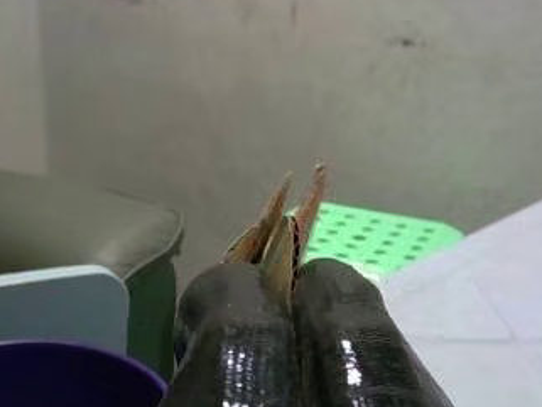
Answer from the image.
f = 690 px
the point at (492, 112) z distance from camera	100.8 cm.
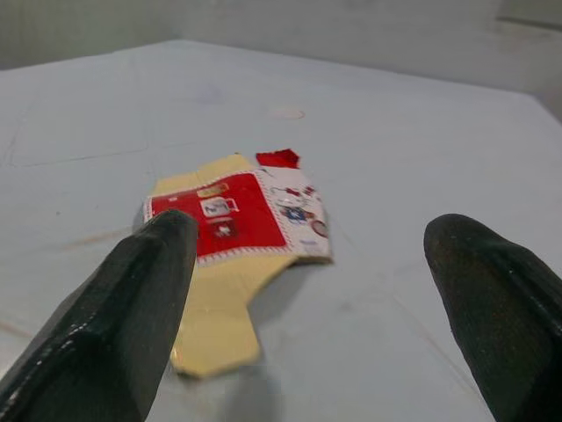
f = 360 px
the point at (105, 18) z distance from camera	89.3 cm.
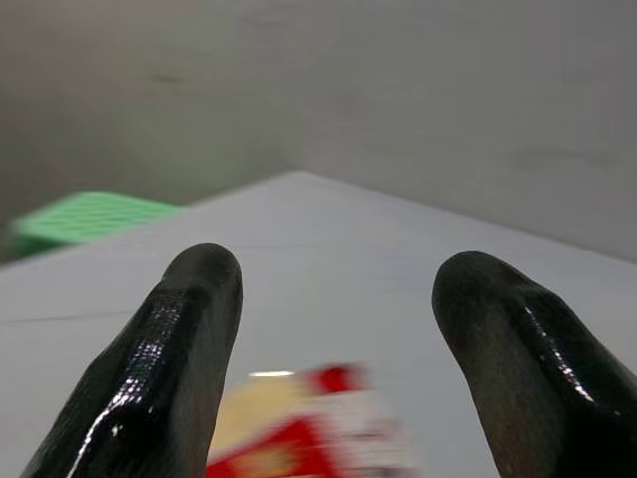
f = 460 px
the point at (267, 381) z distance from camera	30.4 cm.
